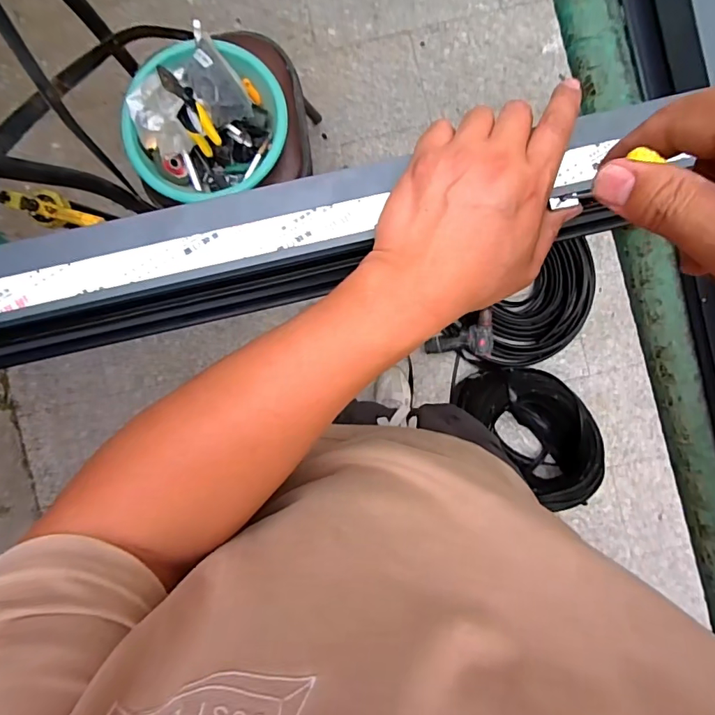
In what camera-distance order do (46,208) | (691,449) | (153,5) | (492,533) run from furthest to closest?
1. (153,5)
2. (46,208)
3. (691,449)
4. (492,533)

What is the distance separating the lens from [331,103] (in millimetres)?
1449

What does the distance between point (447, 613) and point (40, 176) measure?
83.4 cm

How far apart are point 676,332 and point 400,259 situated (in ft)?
0.888

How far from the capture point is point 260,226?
326 millimetres

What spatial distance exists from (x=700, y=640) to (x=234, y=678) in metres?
0.222

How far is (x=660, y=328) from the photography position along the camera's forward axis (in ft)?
1.310

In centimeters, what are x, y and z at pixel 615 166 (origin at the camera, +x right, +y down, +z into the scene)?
(11.0, -8.1, 19.1)

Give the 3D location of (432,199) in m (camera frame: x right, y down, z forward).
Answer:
(0.048, -0.099, 0.289)

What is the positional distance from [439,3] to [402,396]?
1.233m

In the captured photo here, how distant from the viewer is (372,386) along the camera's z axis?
4.726 ft

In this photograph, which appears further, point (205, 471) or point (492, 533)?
point (492, 533)

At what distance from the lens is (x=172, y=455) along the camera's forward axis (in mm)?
272

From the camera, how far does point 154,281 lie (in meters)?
0.339

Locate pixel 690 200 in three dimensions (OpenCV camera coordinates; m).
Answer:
(0.127, -0.060, 0.170)

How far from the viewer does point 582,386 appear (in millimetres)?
1425

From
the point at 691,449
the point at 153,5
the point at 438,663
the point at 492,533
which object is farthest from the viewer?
the point at 153,5

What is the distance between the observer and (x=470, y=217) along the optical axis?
0.285 m

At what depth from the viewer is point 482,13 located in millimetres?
1421

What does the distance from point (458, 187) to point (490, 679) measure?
0.875ft

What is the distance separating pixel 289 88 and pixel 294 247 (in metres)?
0.836

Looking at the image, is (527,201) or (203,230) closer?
(527,201)

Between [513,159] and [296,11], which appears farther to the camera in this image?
[296,11]
